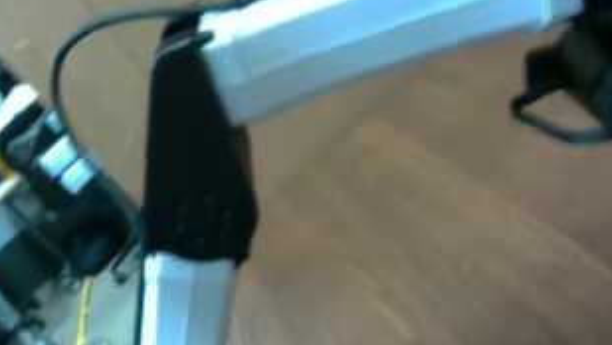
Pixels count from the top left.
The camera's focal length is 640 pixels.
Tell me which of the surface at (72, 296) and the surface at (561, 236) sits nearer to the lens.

the surface at (561, 236)

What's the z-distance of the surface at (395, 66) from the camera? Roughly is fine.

330 mm

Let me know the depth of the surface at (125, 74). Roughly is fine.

911 mm

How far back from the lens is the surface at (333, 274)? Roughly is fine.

804 mm

